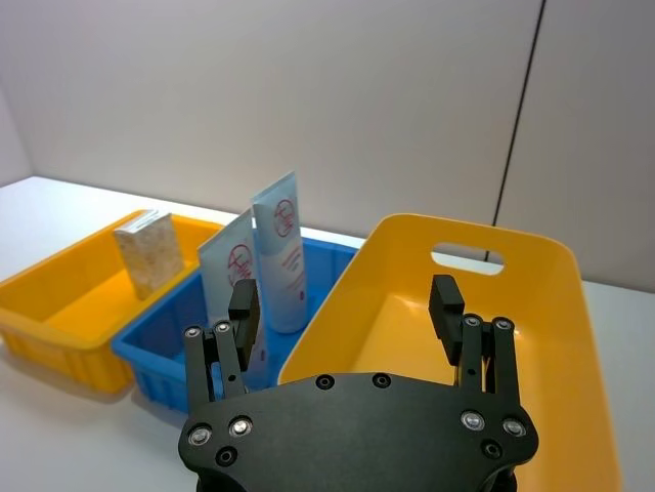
Prompt: Give the depth of pixel (x=632, y=435) relative to the camera. (Unit: centimeters)
Response: 36.7cm

Prompt: How far does pixel (x=333, y=216) lie from the point of view of this shot (centimeters)?
Response: 67.1cm

Prompt: Would you say pixel (x=315, y=467) is behind pixel (x=137, y=349), depth-wise, from the camera's view?
Response: no

